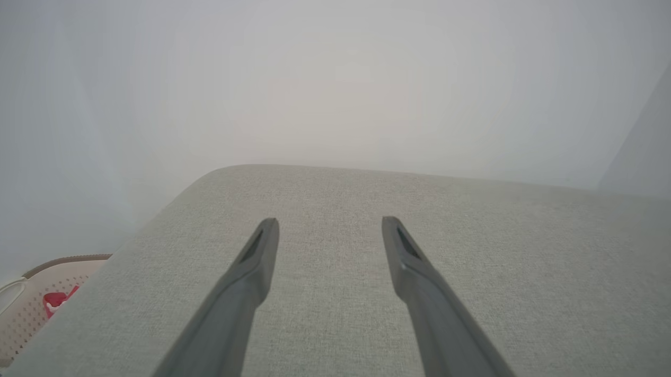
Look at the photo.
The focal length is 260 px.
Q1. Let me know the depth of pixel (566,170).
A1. 68 cm.

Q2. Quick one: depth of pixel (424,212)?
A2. 37 cm.

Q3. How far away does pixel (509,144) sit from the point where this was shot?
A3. 64 cm.

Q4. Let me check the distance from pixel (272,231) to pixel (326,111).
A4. 54 cm.

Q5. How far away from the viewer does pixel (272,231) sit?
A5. 9 cm.

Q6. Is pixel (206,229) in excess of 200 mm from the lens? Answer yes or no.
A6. Yes.

